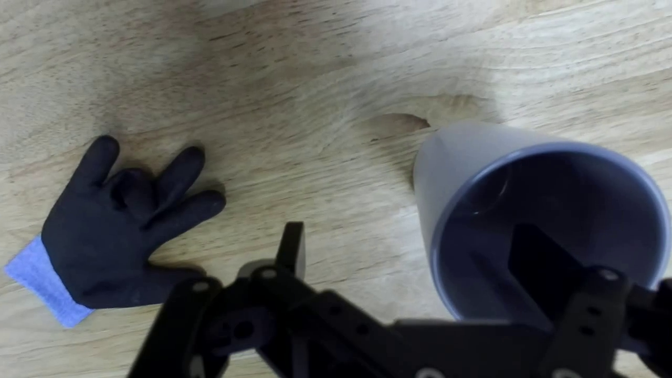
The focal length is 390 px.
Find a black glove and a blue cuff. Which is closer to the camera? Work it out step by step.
Black glove: at (113, 219), depth ≈ 27.3 cm
Blue cuff: at (29, 268), depth ≈ 30.5 cm
Comparison: 27.3 < 30.5
Closer: black glove
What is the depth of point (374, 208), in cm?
27.6
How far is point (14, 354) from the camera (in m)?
0.340
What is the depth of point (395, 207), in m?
0.274
